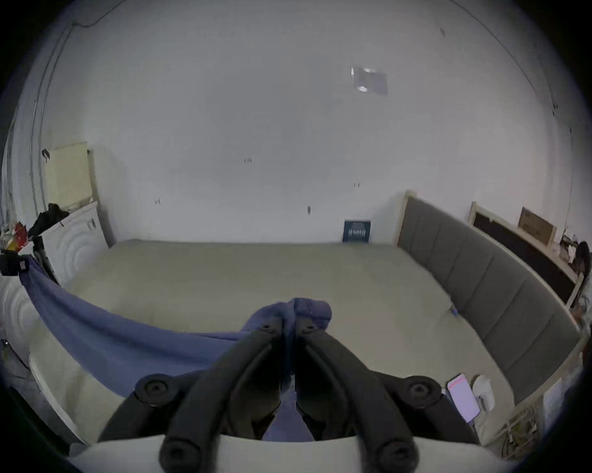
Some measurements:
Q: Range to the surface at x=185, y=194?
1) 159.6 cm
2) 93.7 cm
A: 2) 93.7 cm
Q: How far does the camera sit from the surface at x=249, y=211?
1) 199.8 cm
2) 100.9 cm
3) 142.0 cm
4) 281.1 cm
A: 2) 100.9 cm
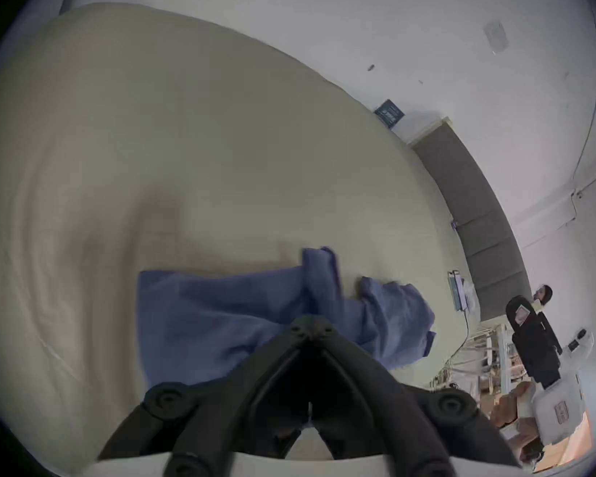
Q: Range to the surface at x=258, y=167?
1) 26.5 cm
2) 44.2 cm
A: 1) 26.5 cm
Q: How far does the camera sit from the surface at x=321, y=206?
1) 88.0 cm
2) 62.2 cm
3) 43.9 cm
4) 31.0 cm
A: 4) 31.0 cm
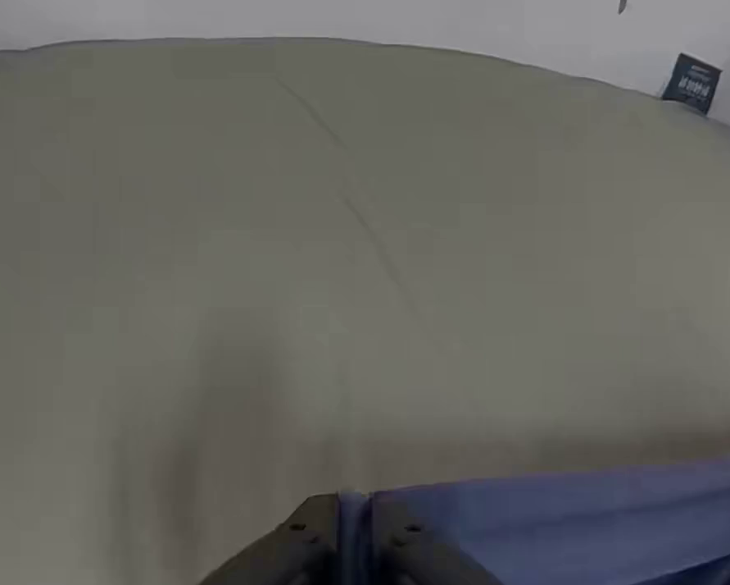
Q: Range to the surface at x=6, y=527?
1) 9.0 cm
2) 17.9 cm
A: 2) 17.9 cm
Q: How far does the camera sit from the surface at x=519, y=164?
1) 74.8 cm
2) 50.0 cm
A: 2) 50.0 cm
